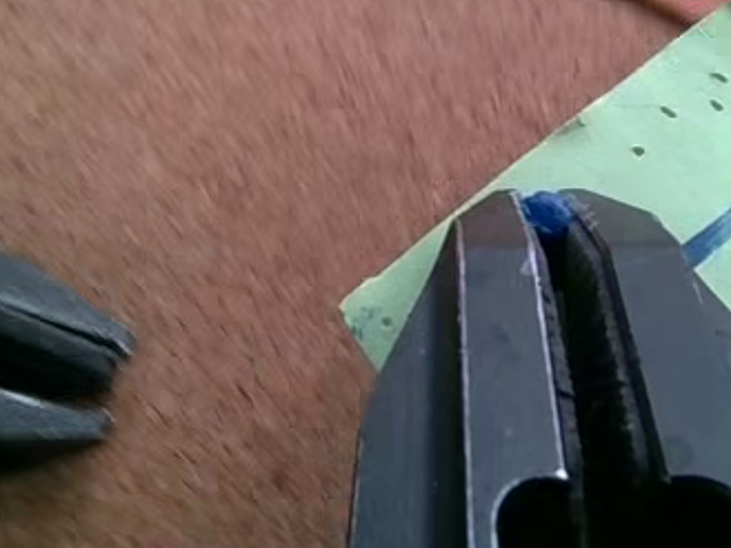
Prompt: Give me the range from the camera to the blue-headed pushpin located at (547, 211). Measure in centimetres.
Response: Depth: 8.8 centimetres.

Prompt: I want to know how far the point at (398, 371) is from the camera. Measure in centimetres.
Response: 6.9 centimetres or so.

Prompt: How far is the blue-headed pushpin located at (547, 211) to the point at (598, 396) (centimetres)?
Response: Just about 2.6 centimetres.

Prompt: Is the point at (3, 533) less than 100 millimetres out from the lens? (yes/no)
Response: No

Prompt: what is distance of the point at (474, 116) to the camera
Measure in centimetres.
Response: Roughly 15.7 centimetres.

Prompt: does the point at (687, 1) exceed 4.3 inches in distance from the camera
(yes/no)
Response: Yes

